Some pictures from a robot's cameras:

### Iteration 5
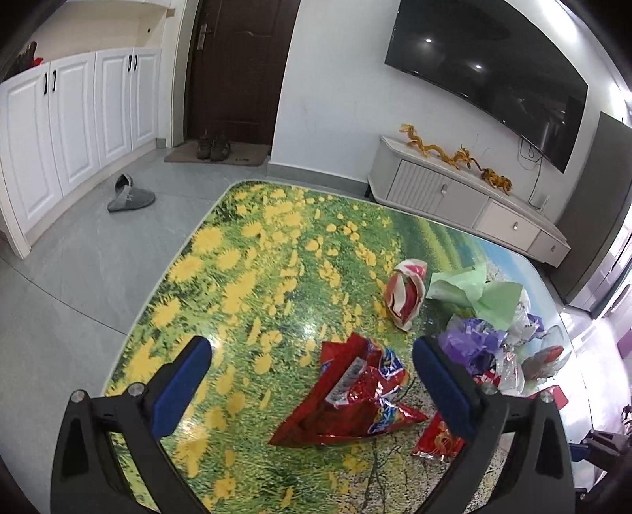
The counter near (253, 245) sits 234 mm from the camera.
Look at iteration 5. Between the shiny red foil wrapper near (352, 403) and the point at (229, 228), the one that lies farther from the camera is the point at (229, 228).
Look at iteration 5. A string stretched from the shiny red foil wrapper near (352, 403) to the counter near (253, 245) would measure 177 mm.

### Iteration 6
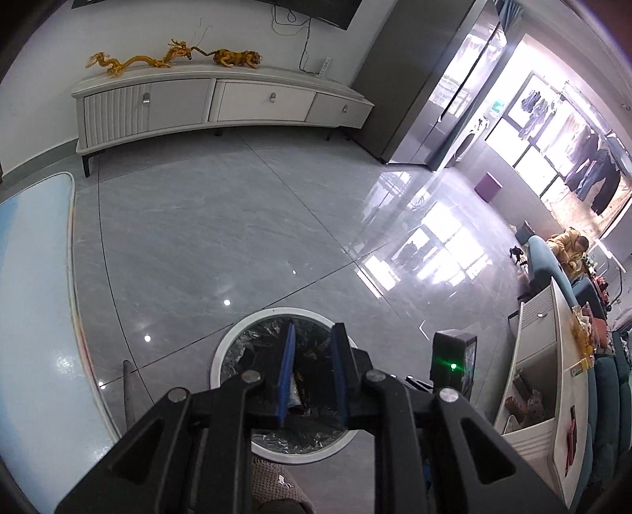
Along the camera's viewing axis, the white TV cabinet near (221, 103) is 877 mm out.
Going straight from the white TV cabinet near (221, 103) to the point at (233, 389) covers 1197 mm.
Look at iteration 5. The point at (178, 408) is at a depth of 68 mm.
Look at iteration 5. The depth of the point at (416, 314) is 188 mm.

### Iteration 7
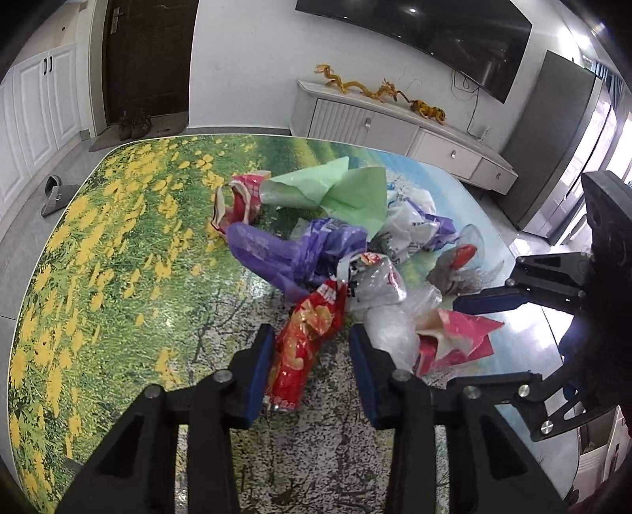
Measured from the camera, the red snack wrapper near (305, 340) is 108 mm away.
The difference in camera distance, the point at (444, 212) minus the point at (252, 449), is 182 mm.

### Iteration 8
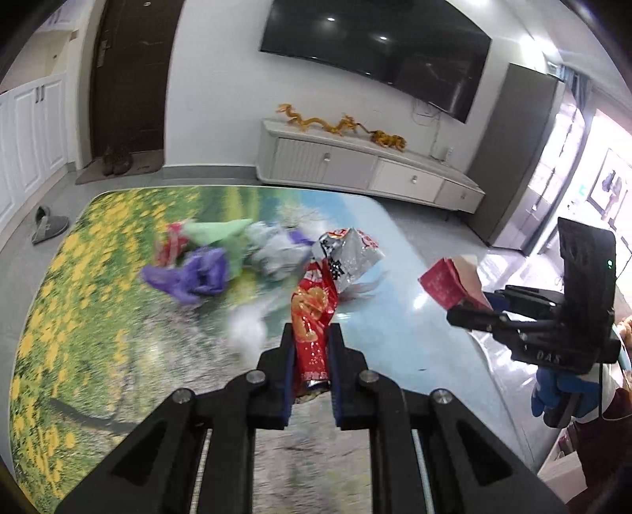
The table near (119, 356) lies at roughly 159 mm from the camera.
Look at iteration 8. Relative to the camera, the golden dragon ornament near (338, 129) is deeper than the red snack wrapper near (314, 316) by 1127 mm.

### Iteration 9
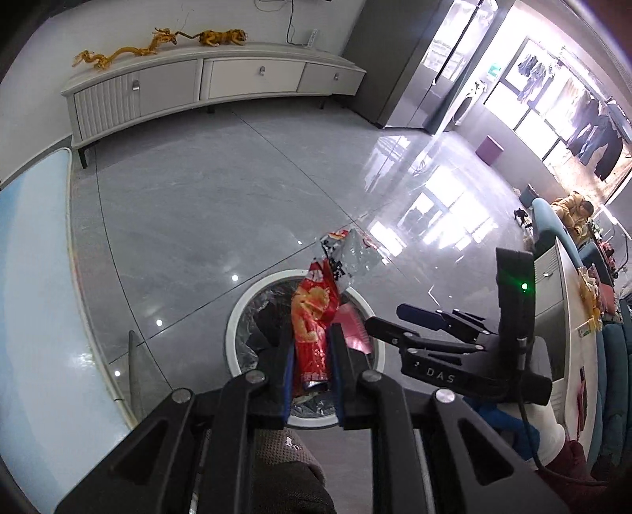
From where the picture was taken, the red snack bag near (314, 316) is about 118 mm away.
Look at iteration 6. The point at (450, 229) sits 1520 mm from the camera.
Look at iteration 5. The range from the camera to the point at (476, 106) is 933 mm.
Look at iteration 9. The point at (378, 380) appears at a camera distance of 75 mm.
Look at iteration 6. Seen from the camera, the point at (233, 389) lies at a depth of 69 mm.
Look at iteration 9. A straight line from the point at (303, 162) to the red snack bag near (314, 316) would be 1033 mm long.
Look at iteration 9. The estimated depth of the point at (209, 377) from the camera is 488 mm.
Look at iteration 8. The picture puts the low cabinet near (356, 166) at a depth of 1274 mm.
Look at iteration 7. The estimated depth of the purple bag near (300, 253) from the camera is 131 mm.
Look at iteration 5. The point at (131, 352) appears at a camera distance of 129 mm.
